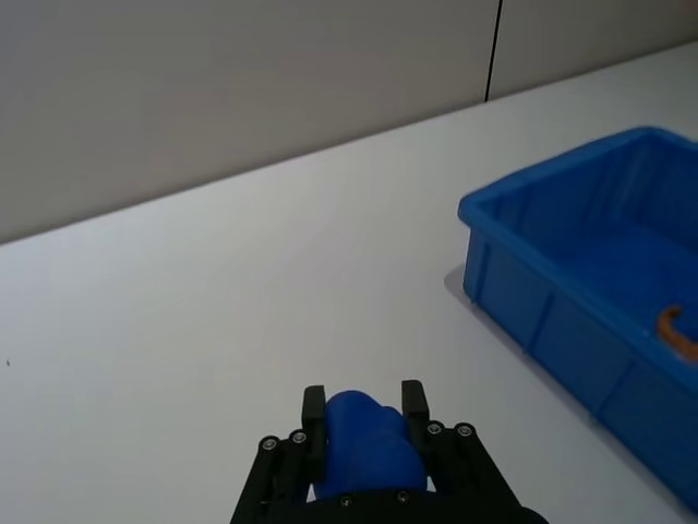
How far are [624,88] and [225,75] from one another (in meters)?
0.482

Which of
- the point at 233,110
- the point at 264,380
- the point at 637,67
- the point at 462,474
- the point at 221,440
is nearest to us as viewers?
the point at 462,474

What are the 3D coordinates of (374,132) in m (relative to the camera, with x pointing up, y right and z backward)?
(0.136, 0.026, -0.474)

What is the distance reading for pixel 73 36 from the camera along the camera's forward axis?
0.300 m

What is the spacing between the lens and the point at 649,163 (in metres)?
0.305

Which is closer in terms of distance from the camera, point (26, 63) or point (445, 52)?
point (26, 63)

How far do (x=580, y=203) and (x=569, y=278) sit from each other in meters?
0.128

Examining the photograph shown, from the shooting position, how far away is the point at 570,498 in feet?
0.639

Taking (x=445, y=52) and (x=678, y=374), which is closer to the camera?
(x=678, y=374)

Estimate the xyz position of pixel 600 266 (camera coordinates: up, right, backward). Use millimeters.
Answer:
(-8, 173, -295)

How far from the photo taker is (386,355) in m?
0.255

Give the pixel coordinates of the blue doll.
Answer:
(366, 441)

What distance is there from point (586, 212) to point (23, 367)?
382mm

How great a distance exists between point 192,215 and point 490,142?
300mm

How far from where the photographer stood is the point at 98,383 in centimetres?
24.4

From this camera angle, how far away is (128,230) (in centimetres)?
34.4

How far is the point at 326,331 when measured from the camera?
0.270 m

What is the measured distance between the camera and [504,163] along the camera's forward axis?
41.3cm
